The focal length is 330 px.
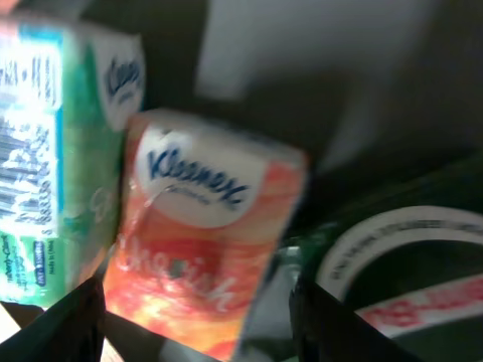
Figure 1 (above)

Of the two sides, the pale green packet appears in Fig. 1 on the left.
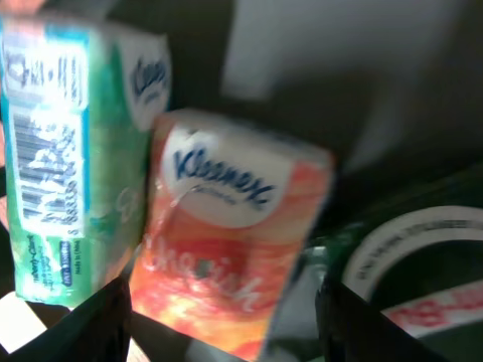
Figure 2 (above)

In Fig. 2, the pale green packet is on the left.
